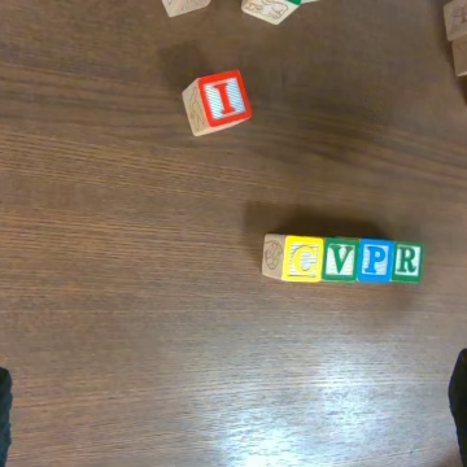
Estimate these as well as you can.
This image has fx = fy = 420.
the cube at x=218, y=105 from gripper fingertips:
8 inches
